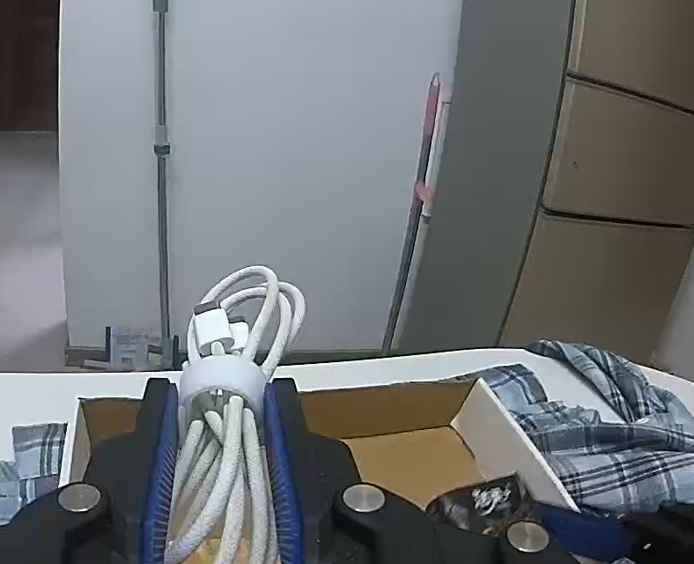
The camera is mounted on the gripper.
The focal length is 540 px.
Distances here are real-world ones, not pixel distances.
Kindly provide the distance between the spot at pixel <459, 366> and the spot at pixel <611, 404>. 14.4 cm
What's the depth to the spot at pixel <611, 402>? 41.4 cm
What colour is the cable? White
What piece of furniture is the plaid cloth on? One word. Table
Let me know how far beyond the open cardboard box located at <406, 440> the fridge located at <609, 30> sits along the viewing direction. 48.5 cm
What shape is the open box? The box is rectangular.
